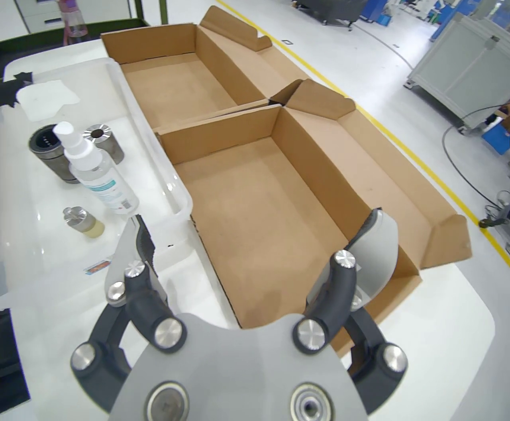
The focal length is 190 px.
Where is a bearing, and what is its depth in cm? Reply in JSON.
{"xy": [49, 154], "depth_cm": 22.1}
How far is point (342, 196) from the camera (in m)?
0.287
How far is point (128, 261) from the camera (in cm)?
9.0
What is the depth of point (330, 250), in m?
0.289
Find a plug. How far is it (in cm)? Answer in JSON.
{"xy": [81, 222], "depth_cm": 21.3}
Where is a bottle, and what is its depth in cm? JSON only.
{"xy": [100, 175], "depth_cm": 19.4}
